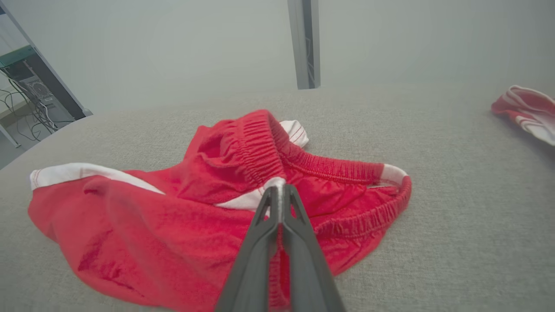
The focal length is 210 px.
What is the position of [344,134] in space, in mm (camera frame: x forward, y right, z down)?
(238, 74, -44)

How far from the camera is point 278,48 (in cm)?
58.1

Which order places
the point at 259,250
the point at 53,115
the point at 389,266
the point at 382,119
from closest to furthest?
the point at 259,250, the point at 389,266, the point at 382,119, the point at 53,115

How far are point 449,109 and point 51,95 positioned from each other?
202.4cm

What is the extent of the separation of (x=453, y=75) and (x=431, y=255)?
61.5 centimetres

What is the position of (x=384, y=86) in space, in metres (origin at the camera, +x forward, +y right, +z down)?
(0.324, 0.163, -0.134)

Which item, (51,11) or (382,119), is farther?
(51,11)

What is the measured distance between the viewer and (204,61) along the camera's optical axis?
2.127 ft

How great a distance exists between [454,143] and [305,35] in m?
0.50

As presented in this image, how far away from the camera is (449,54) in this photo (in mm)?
508

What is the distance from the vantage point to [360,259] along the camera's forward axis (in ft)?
0.47

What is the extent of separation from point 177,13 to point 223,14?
0.439 ft

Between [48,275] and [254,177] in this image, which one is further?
[48,275]

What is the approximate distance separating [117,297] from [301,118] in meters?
0.25

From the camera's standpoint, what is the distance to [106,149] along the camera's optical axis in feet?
1.02

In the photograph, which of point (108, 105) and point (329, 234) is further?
point (108, 105)

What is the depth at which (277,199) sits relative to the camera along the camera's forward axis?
89mm

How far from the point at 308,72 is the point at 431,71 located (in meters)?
0.32

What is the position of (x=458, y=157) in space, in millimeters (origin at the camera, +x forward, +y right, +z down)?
(190, 163, -15)

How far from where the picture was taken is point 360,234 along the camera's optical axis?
14.8 centimetres

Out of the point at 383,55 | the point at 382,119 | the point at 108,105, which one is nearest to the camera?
the point at 382,119

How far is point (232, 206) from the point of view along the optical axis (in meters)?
0.11

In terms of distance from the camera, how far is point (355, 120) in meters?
0.26
